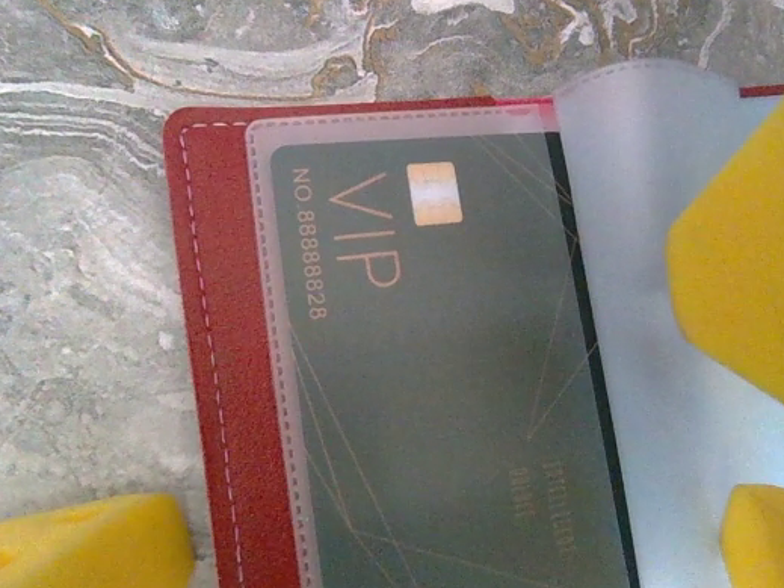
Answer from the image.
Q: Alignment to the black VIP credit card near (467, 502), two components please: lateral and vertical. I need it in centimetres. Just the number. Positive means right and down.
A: (+0.4, -0.1)
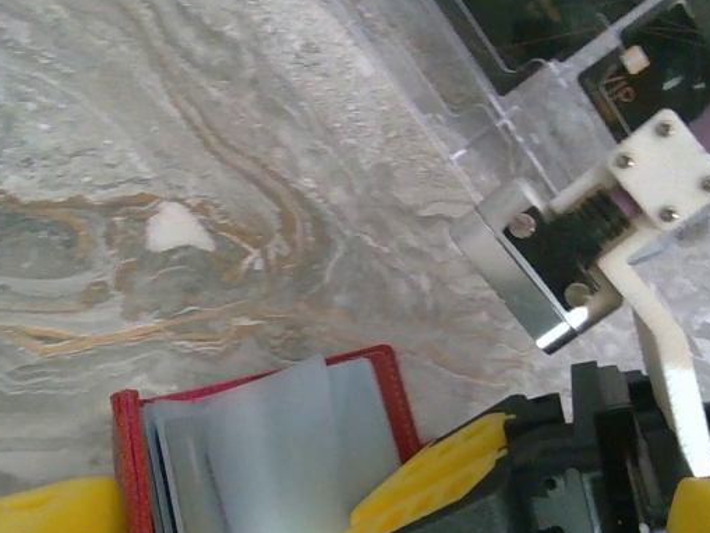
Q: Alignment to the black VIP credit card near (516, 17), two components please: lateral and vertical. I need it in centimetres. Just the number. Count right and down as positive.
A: (+5.5, -8.3)
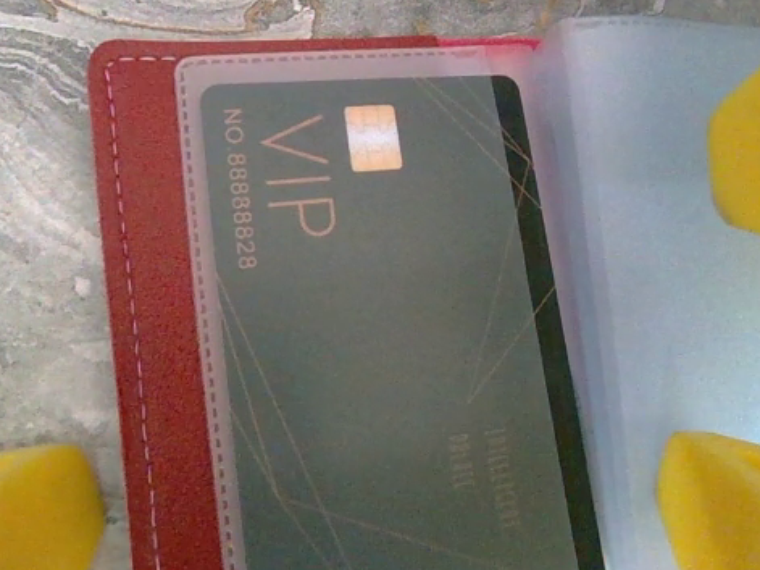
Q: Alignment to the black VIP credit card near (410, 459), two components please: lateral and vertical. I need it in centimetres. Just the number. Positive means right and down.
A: (+0.7, -0.1)
